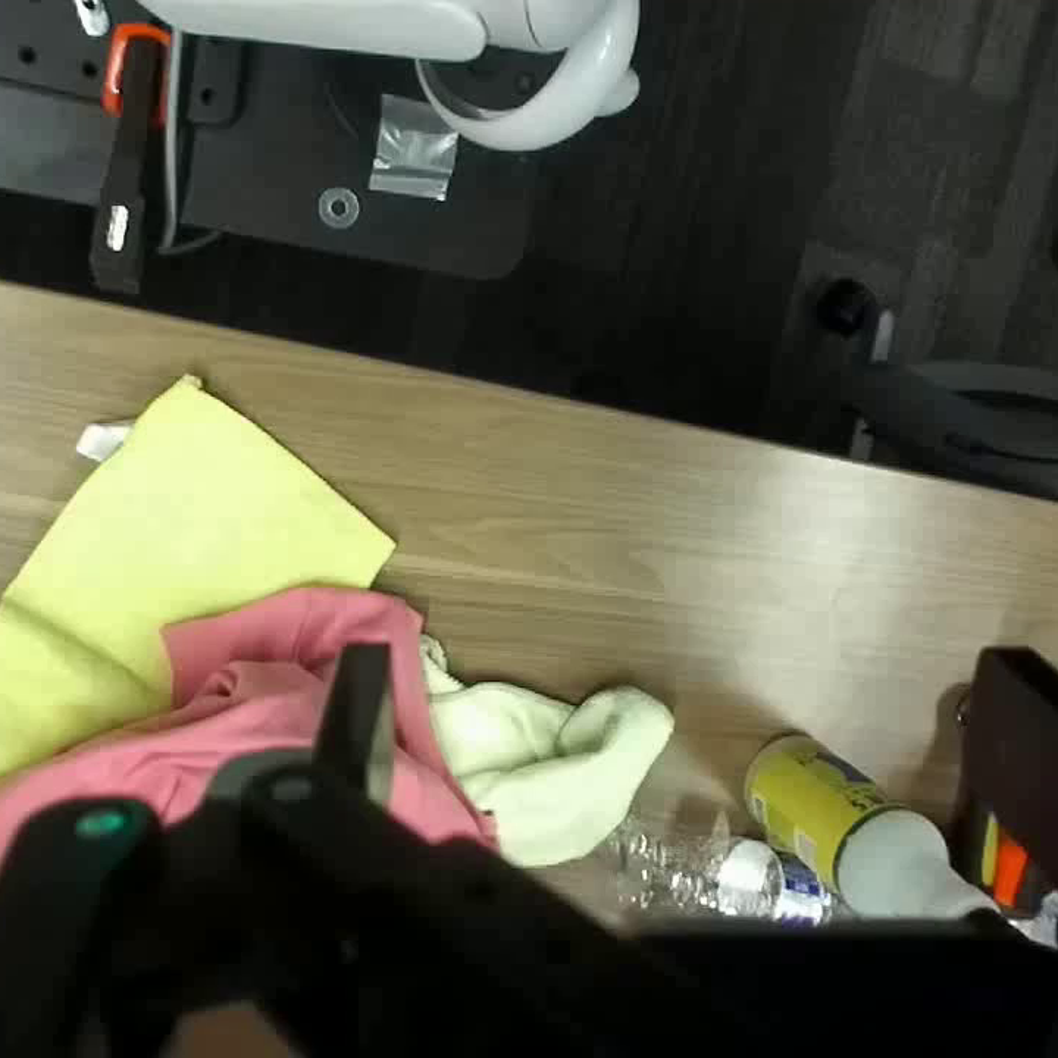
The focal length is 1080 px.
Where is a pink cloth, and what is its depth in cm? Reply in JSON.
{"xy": [250, 656], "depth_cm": 59.5}
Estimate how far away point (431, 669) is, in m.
0.632
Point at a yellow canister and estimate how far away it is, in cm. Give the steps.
Location: (811, 798)
Edges: (779, 848), (842, 760)
Apparent size = sqrt((842 - 779)^2 + (848 - 760)^2) = 108 px
Physical size ≈ 7.0 cm
Distance from the camera = focal length * physical size / apparent size = 1080 * 7.0 / 108 = 70.0 cm
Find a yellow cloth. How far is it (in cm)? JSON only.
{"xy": [199, 526], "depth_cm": 58.6}
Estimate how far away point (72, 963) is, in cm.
8.8
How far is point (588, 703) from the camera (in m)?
0.668
